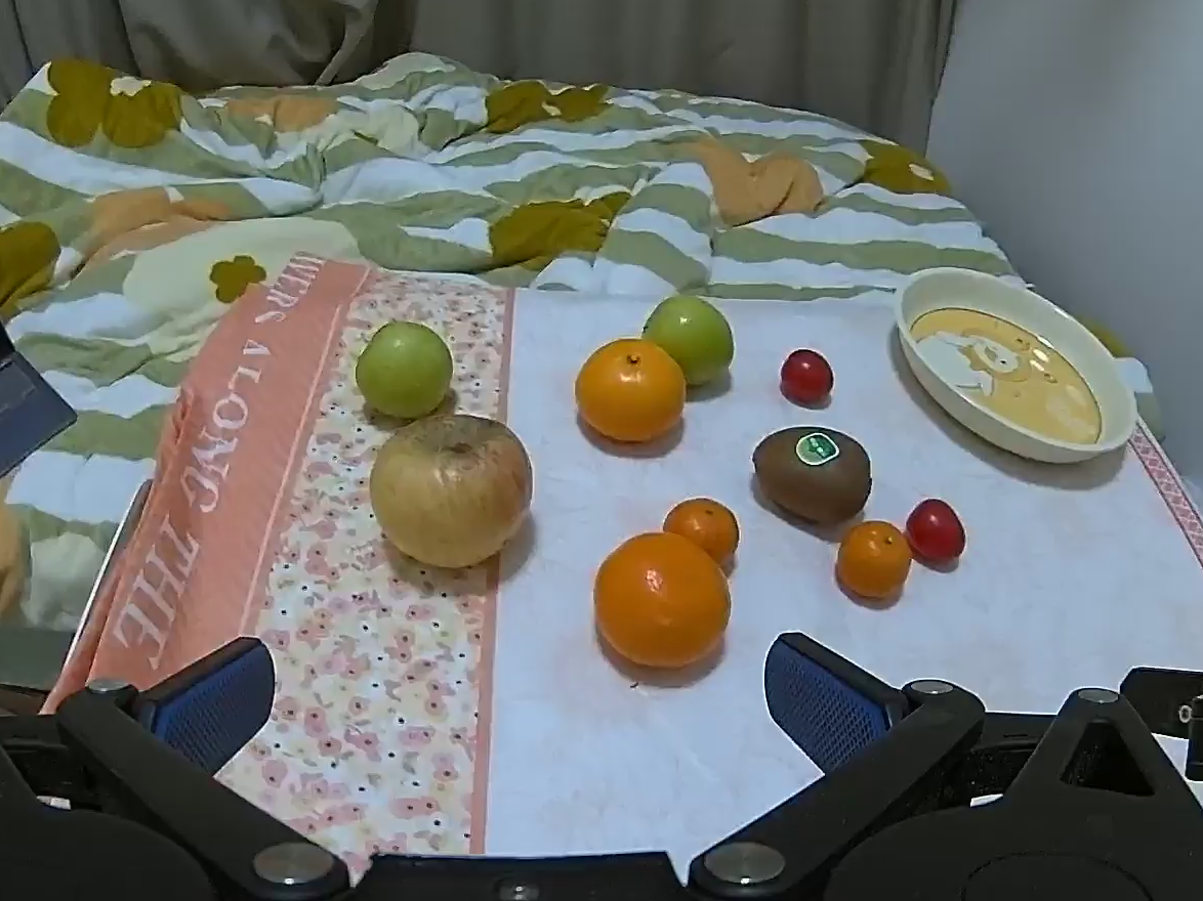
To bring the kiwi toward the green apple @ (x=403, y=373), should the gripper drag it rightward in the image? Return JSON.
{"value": "no"}
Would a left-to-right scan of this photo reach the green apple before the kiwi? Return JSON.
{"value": "yes"}
